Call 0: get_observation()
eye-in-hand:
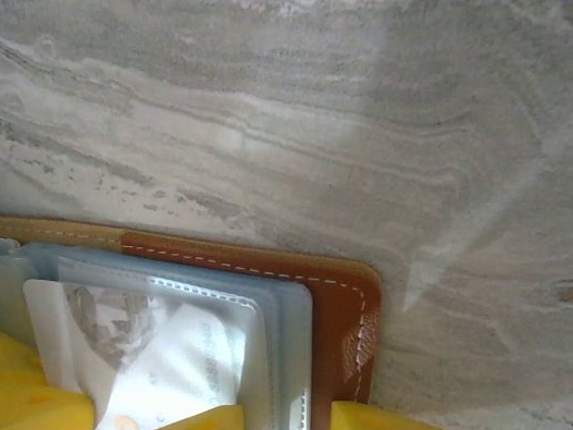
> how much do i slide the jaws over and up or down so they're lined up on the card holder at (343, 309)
Move the gripper 0.4 inches to the right and 1.1 inches up.
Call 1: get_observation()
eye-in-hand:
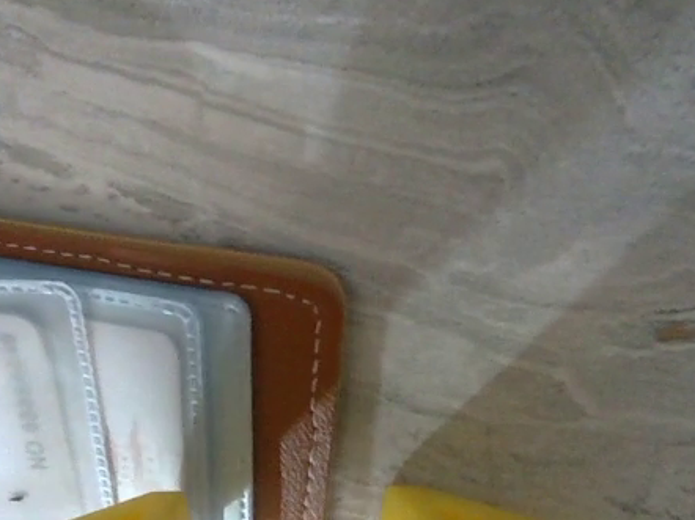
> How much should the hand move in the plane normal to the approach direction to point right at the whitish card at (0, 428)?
1.8 inches to the left and 0.5 inches up, then it's aligned.
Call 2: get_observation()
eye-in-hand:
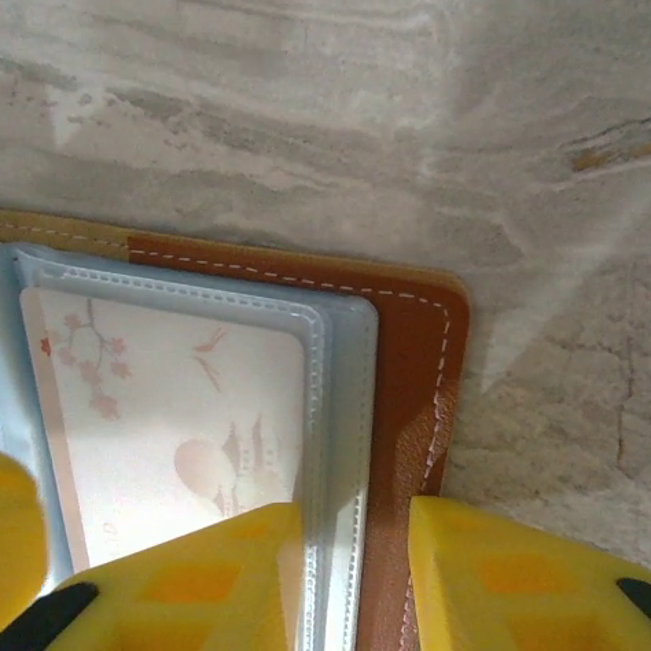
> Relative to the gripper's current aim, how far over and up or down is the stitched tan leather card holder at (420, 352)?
0.4 inches to the right and 1.3 inches up, roughly.
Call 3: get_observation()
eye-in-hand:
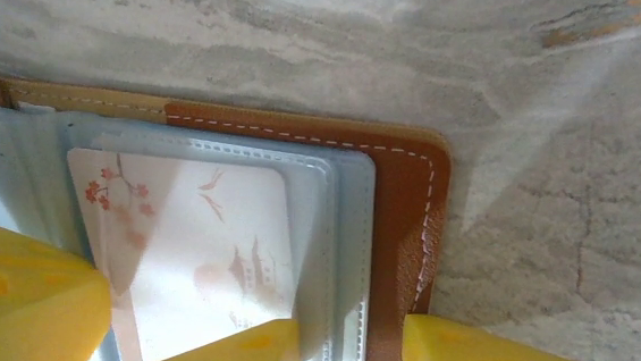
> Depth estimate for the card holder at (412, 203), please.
It's about 3.2 inches away.
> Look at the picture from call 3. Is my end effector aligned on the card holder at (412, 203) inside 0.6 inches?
no
